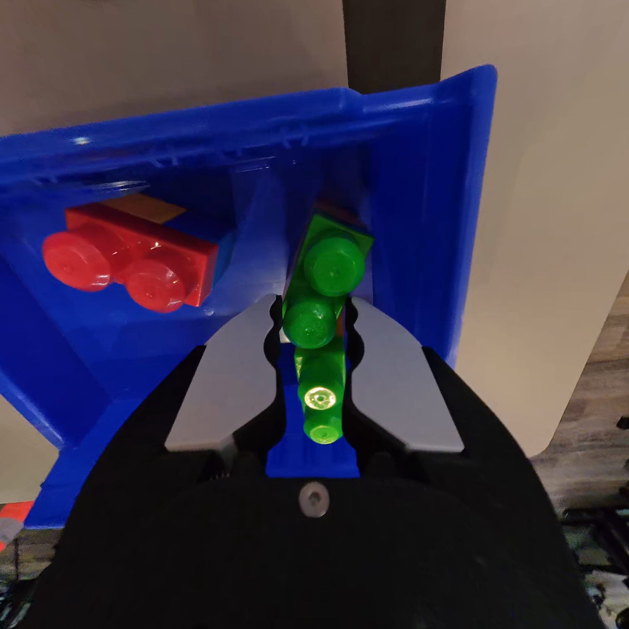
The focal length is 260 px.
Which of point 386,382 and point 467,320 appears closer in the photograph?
point 386,382

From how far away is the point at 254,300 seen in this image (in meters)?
0.206

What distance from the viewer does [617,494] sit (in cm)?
178.8

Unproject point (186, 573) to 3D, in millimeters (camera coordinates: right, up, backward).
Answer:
(-20, -41, -41)

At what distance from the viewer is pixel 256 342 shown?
9.5 cm

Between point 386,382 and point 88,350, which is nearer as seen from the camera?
point 386,382

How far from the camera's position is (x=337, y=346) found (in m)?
0.166

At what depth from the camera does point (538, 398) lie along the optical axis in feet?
0.852

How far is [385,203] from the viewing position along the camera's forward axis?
141mm

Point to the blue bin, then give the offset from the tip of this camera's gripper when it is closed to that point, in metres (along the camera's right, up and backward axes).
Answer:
[238,136], offset (-0.023, 0.045, 0.067)

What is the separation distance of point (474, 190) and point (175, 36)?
6.51 inches

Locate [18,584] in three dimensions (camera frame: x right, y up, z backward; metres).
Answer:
(-2.674, -2.435, -2.382)

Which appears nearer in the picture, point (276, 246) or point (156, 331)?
point (276, 246)

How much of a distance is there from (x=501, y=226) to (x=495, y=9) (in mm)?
108

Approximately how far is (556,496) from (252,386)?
8.922ft

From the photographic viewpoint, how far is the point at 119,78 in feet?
0.460

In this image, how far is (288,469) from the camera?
193 mm

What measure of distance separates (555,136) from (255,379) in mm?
211
